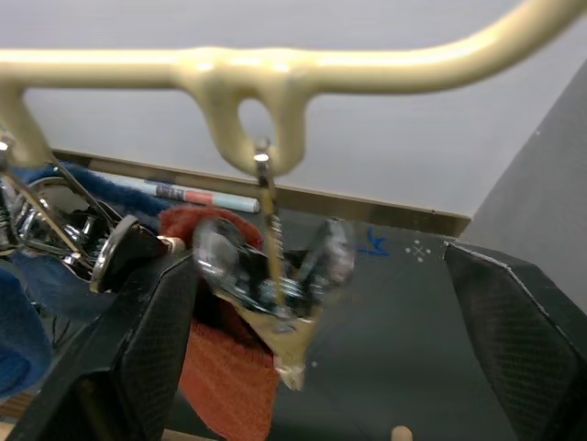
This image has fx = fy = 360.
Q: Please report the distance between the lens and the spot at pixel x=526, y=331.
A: ~6.9 centimeters
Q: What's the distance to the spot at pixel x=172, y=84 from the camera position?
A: ~7.1 centimeters
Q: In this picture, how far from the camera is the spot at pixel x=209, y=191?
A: ~101.4 centimeters
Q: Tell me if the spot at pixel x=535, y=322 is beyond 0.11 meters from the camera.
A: no
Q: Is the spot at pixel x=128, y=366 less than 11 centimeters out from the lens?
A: yes
